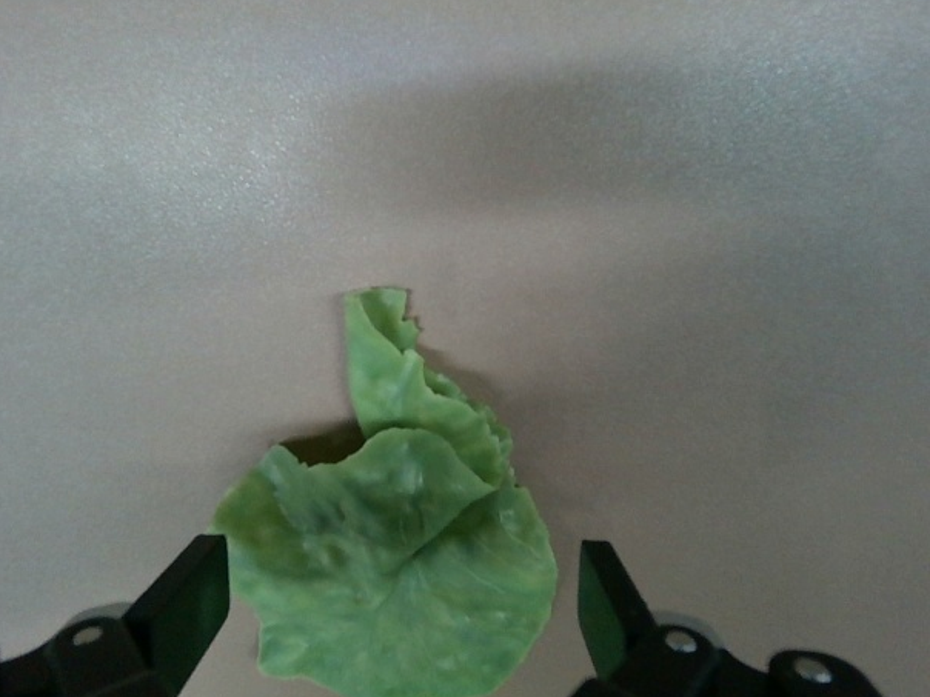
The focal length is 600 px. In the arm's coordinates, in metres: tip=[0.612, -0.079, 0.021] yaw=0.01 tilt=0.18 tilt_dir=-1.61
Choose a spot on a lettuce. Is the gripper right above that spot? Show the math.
Lettuce: at (391, 560)
Going straight down, the gripper lands at: (407, 542)
Gap right in the image ~ -0.005 m
Gap up in the image ~ -0.006 m
Image right, in the arm's axes = (cos(yaw), sin(yaw)) = (cos(0.01), sin(0.01)) = (1.000, 0.010)
Image up, in the arm's axes = (-sin(yaw), cos(yaw)) = (-0.010, 1.000)
Move = gap right * image right + gap up * image up = -0.005 * (1.000, 0.010) + (-0.006) * (-0.010, 1.000) = (-0.005, -0.006) m
New position = tip + move = (0.612, -0.079) + (-0.005, -0.006) = (0.607, -0.085) m
Distance to move = sqrt((-0.005)**2 + (-0.006)**2) = 0.008 m
Lined up (within 0.02 m)? 0.008 < 0.02, so yes
